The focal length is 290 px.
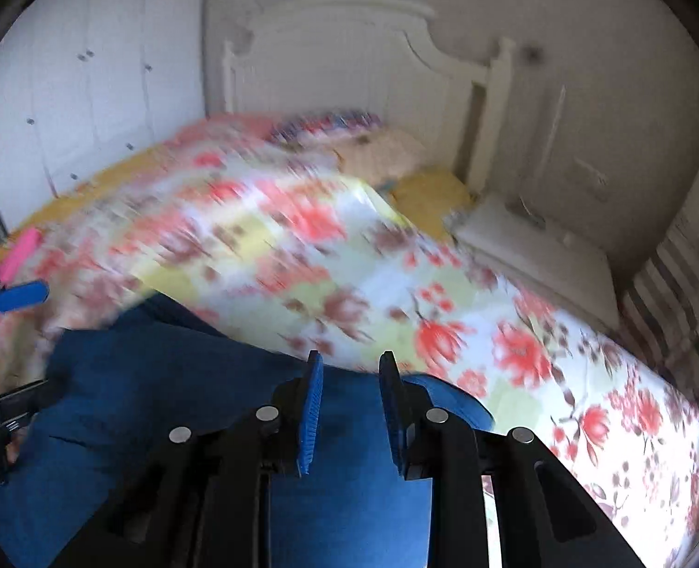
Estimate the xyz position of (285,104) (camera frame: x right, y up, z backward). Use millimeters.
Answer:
(-327, 930, -1237)

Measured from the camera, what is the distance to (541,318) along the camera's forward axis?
280 mm

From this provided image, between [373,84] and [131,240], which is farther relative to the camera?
[373,84]

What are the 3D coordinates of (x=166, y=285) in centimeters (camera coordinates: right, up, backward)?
(-20.2, 0.0, -27.1)

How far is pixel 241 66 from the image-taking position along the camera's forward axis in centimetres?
124.2

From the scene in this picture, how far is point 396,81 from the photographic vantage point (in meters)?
0.882

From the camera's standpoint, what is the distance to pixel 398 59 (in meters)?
0.819

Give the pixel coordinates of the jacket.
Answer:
(169, 402)

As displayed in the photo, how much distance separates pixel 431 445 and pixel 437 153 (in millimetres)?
1095

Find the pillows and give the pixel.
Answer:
(345,133)

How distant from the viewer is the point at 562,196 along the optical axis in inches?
29.76

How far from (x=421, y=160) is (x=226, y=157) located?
756 millimetres

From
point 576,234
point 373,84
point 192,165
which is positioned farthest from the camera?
point 373,84

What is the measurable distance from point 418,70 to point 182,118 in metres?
1.644

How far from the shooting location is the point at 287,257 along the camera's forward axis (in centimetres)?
32.8

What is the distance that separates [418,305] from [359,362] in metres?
0.092

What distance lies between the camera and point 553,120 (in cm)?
63.6

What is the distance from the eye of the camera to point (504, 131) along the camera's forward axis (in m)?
0.774

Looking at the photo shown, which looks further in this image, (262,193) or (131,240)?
(262,193)
